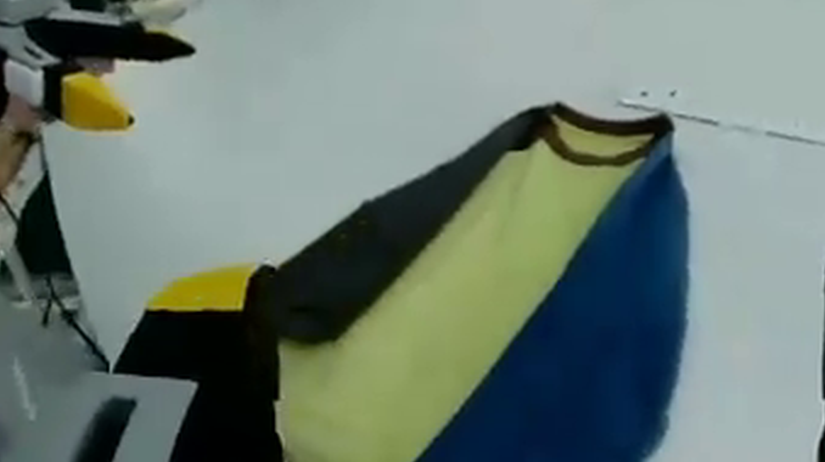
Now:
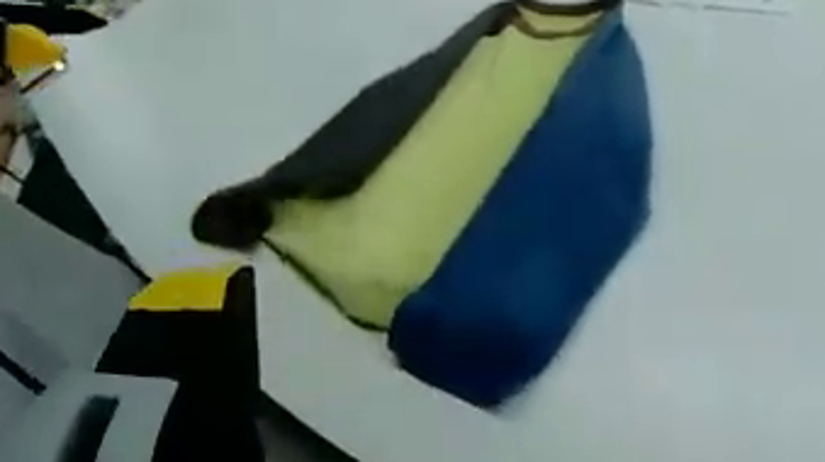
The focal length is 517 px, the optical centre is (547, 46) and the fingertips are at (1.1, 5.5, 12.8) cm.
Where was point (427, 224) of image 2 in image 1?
[409, 401]
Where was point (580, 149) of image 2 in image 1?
[600, 327]
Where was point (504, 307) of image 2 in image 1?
out of view
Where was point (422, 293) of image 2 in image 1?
out of view
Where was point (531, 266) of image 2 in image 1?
out of view
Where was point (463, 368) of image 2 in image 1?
out of view
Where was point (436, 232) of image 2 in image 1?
[419, 414]
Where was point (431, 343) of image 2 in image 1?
out of view
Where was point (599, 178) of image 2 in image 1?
[616, 369]
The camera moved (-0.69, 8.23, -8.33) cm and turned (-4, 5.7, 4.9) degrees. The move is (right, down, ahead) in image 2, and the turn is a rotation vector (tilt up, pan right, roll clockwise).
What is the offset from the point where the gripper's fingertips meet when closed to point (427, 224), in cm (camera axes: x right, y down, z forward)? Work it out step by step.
In image 1: (409, 401)
Lens distortion: too large to triangulate
Depth ≈ 34.0 cm
Right of the camera ≈ -8.4 cm
Down from the camera ≈ 12.5 cm
Offset = (right, down, depth) - fingertips = (-8.4, 12.5, 34.0) - (1.1, 5.5, 12.8) = (-9.5, 7.0, 21.2) cm
Is that point where the fingertips would close? no
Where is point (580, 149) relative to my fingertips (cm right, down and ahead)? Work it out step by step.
In image 1: (600, 327)
Lens distortion: too large to triangulate
Depth ≈ 38.4 cm
Right of the camera ≈ 2.5 cm
Down from the camera ≈ 7.8 cm
Offset = (right, down, depth) - fingertips = (2.5, 7.8, 38.4) - (1.1, 5.5, 12.8) = (1.4, 2.3, 25.6) cm
Is that point where the fingertips would close? no
